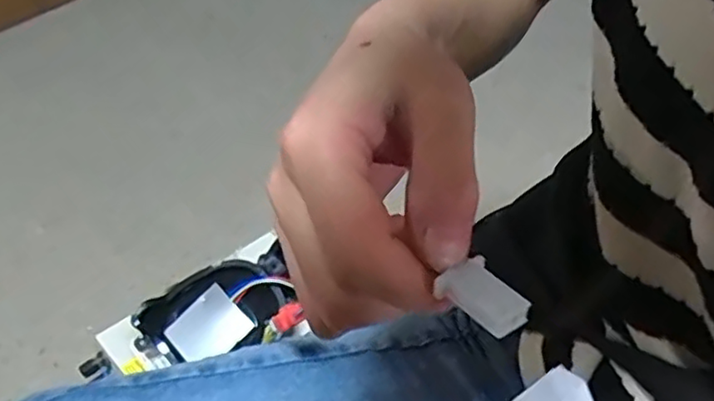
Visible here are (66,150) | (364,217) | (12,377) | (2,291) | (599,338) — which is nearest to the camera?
(364,217)

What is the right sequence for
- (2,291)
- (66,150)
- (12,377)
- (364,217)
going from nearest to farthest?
(364,217), (12,377), (2,291), (66,150)

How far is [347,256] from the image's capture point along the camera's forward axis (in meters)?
0.160

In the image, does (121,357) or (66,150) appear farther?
(66,150)

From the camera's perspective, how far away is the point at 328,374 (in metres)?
0.394

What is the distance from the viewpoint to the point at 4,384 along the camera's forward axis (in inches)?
31.11

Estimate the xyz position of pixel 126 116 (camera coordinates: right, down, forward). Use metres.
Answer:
(-0.492, -0.180, 1.364)

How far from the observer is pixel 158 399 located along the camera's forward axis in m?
0.372

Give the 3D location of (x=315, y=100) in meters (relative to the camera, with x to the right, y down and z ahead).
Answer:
(-0.011, -0.027, 0.175)

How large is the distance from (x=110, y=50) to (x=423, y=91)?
1.285m

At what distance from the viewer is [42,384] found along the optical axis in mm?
805

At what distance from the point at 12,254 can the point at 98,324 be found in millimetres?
206

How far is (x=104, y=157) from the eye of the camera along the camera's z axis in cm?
133.7

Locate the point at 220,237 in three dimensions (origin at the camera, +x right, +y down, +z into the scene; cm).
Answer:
(-21.3, 5.8, 100.0)

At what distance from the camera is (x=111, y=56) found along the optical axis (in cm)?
133.6

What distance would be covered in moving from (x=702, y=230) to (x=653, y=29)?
74mm

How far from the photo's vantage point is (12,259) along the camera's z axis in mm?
946

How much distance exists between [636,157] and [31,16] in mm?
1535

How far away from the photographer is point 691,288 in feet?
0.890

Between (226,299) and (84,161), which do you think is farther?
(84,161)

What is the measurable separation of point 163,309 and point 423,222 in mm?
541

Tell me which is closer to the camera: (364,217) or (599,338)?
(364,217)

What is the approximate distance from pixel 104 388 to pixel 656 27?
1.106 feet
